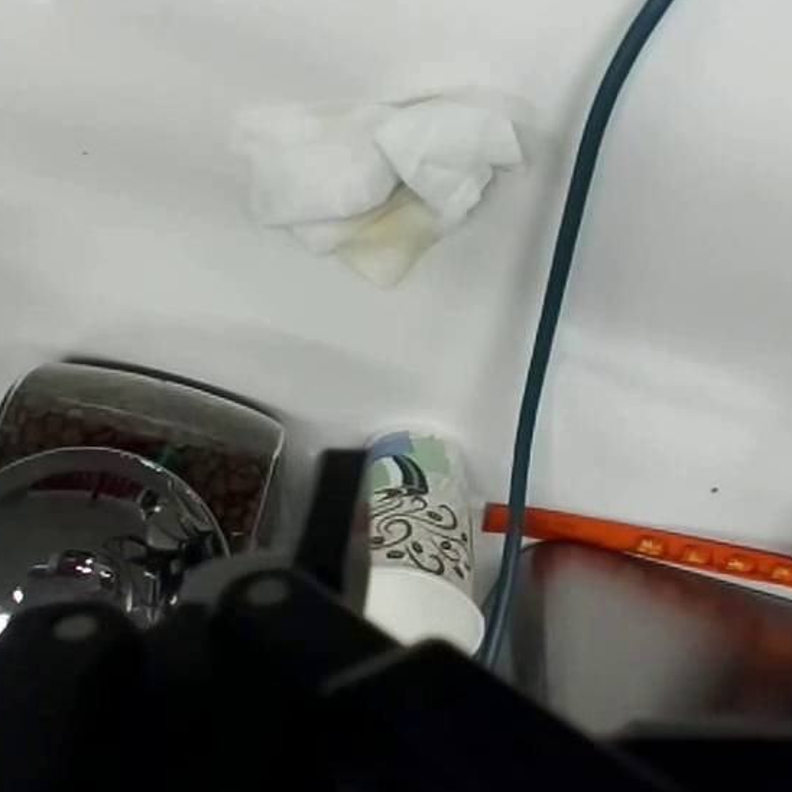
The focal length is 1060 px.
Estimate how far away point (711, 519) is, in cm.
61.4
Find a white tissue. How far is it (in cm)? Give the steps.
Position in the image: (331, 155)
Edges: (251, 202), (486, 187)
Apparent size = √((486 − 251)² + (202 − 187)²) = 235 px
Real size ≈ 11.1 cm
Distance from the camera = focal length × real size / apparent size = 1060 × 11.1 / 235 = 50.1 cm
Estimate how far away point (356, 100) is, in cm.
45.5
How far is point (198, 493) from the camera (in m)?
0.484
